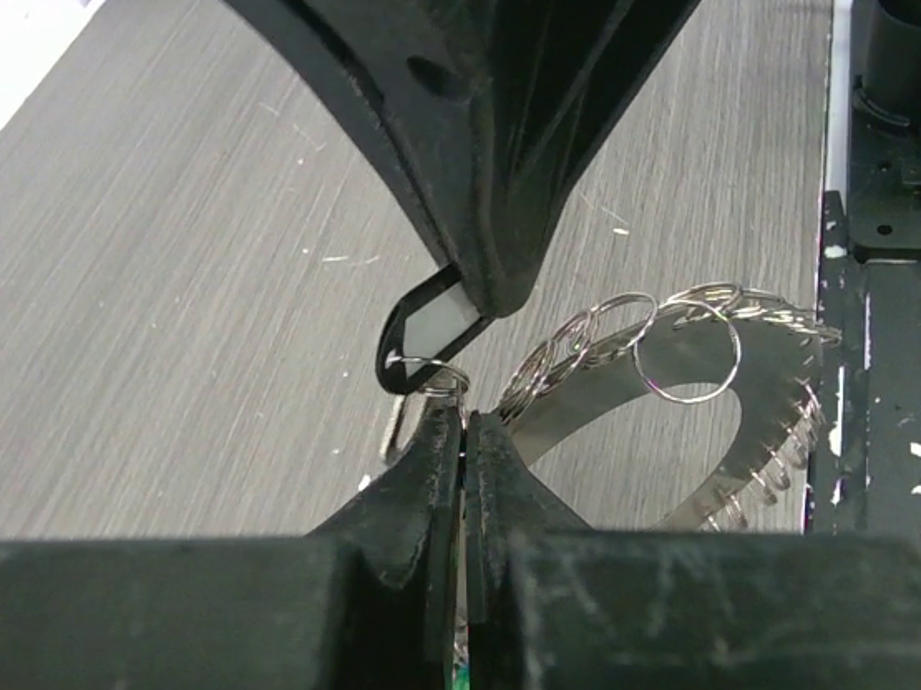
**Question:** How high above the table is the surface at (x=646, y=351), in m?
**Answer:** 0.158 meters

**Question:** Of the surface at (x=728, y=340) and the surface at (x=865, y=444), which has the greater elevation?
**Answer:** The surface at (x=728, y=340)

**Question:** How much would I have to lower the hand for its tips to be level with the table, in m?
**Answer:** 0.166 meters

